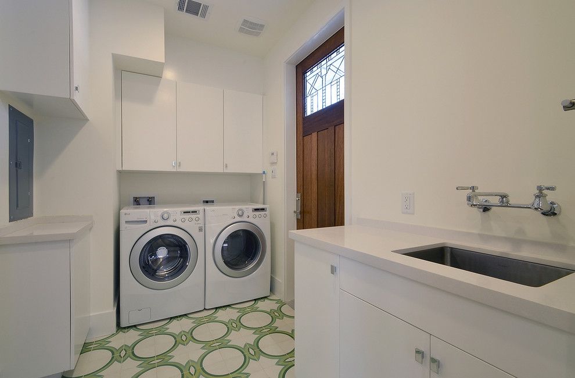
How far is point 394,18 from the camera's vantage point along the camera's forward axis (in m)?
1.45

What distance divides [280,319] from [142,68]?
248cm

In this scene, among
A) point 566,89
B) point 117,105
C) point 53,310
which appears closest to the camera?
point 566,89

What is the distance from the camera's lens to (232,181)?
3150mm

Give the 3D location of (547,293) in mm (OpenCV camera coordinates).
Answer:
(573, 231, 569)

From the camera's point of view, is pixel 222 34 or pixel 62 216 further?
pixel 222 34

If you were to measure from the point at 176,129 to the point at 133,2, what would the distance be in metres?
1.03

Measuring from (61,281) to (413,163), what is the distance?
1.97 meters

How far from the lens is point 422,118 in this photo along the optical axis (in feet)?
4.27

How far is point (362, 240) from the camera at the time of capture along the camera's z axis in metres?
1.19

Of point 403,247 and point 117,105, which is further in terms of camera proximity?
point 117,105

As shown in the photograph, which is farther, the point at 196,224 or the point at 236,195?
the point at 236,195

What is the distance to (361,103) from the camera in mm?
1669

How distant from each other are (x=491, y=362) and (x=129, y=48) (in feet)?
8.93

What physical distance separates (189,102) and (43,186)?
4.38 feet

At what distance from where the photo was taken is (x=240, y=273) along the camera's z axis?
2457mm

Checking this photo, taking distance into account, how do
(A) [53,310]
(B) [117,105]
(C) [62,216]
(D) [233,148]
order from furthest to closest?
(D) [233,148], (B) [117,105], (C) [62,216], (A) [53,310]

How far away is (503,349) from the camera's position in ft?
1.91

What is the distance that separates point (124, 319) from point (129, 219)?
0.79 m

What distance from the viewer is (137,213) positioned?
2072mm

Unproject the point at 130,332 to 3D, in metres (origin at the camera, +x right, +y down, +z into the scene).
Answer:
(-1.22, 1.11, 2.00)

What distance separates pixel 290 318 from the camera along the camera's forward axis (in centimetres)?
220

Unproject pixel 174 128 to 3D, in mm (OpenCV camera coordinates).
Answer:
(-1089, -585, 2494)
